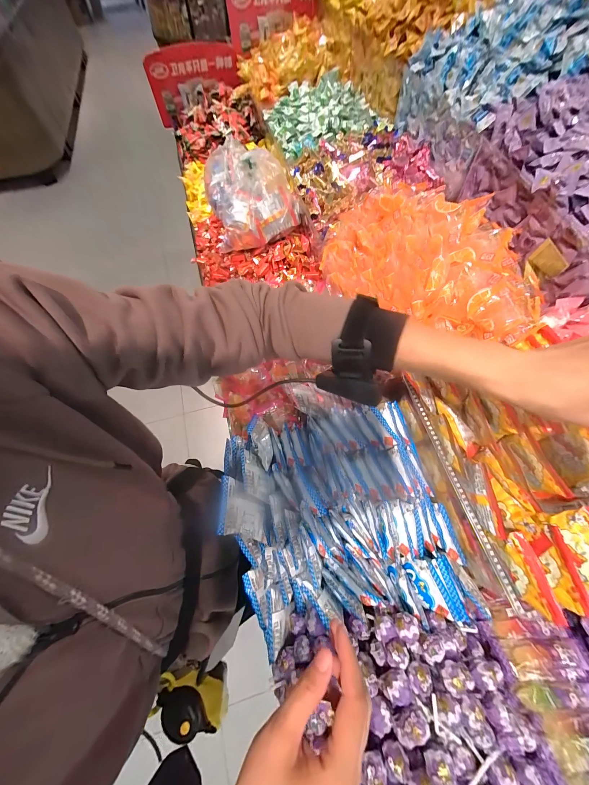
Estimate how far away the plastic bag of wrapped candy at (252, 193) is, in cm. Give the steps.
Edges: (230, 136), (268, 243)
True span ≈ 24.8 cm
Apparent span = √((268 - 230)² + (243 - 136)²) = 114 px
Focal length ≈ 270 px
Depth = focal length × true span / apparent span = 270 × 24.8 / 114 = 58.7 cm
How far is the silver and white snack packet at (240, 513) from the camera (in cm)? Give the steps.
Edges: (224, 476), (265, 542)
True span ≈ 10.7 cm
Apparent span = √((265 - 224)² + (542 - 476)²) = 78 px
Depth = focal length × true span / apparent span = 270 × 10.7 / 78 = 37.0 cm
